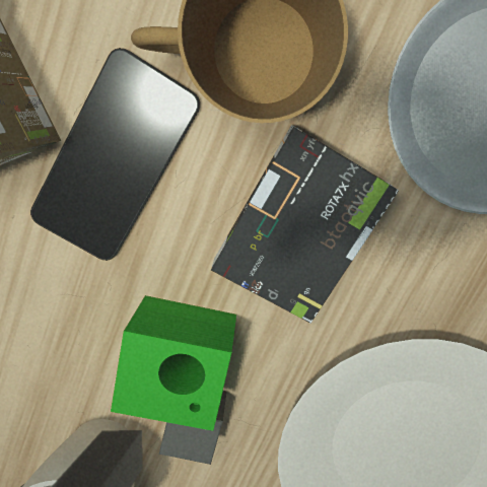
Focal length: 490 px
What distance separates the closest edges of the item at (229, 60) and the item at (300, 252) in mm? approximately 15 mm
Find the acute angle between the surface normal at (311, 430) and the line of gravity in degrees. approximately 23 deg
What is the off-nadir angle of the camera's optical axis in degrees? approximately 17 deg
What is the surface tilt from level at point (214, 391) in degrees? approximately 0 deg
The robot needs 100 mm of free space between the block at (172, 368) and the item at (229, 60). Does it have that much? yes
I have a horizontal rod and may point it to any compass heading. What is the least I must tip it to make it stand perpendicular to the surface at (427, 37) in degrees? approximately 67 deg
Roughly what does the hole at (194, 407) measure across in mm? approximately 9 mm
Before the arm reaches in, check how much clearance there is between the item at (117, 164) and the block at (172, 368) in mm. approximately 43 mm
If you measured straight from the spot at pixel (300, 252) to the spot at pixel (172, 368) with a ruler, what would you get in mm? approximately 145 mm
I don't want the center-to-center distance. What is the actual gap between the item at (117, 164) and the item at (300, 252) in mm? approximately 68 mm
